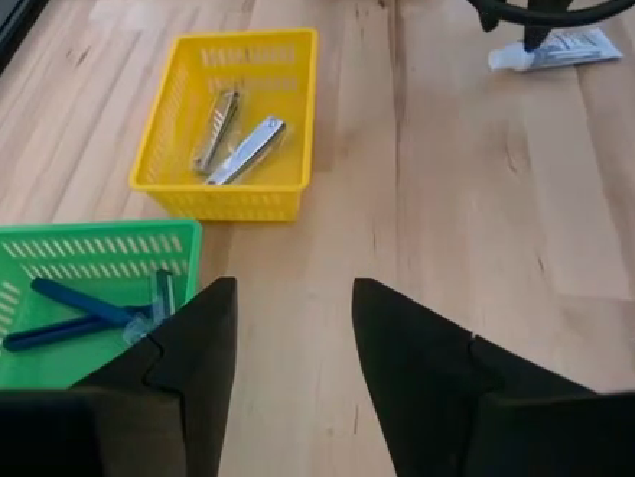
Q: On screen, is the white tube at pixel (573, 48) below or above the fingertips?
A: above
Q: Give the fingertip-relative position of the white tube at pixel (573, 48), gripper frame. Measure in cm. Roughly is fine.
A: 24 centimetres right, 6 centimetres up and 30 centimetres forward
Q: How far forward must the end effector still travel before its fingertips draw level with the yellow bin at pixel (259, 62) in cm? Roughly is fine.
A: 30 centimetres
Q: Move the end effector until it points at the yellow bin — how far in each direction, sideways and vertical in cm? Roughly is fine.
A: 1 centimetre left and 5 centimetres up
